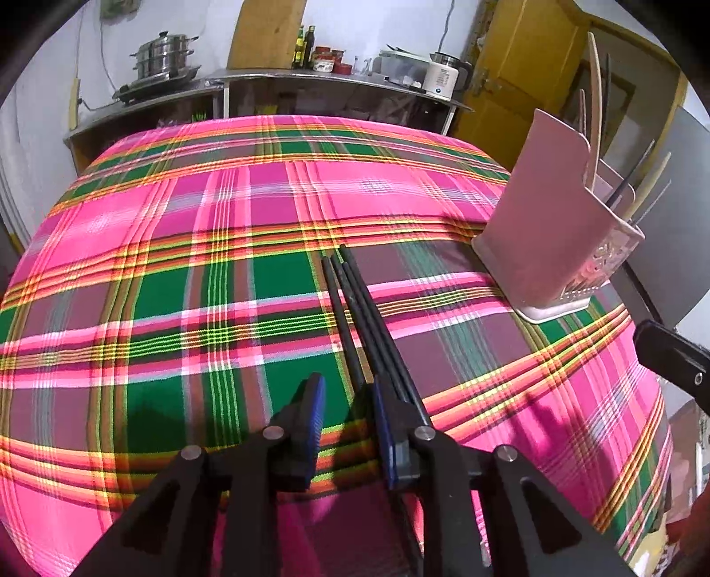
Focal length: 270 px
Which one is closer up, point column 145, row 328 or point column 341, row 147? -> point column 145, row 328
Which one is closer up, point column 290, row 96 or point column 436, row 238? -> point column 436, row 238
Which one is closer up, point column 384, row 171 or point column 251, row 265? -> point column 251, row 265
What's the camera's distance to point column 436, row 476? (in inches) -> about 2 inches
